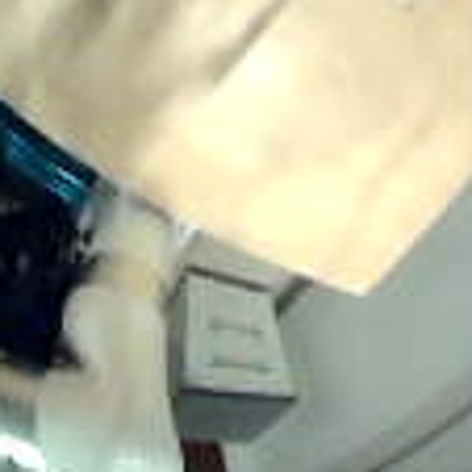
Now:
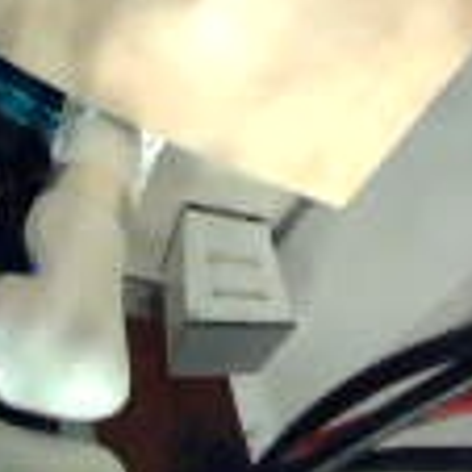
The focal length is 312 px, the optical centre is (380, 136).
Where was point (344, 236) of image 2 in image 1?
[348, 311]
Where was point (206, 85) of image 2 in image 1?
[243, 181]
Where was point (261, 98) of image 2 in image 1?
[294, 195]
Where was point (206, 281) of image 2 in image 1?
[206, 348]
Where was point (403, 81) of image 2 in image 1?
[427, 179]
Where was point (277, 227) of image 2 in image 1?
[279, 298]
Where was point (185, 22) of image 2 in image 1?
[228, 122]
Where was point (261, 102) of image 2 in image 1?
[294, 199]
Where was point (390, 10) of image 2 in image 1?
[420, 116]
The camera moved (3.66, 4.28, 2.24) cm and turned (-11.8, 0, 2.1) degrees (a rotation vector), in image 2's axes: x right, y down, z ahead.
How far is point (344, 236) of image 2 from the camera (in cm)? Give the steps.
Same point in image 1: (348, 311)
Lens distortion: too large to triangulate
Depth by eye ≈ 108.1 cm
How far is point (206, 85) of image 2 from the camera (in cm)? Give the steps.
Same point in image 1: (243, 181)
Lens distortion: too large to triangulate
Depth by eye ≈ 31.2 cm
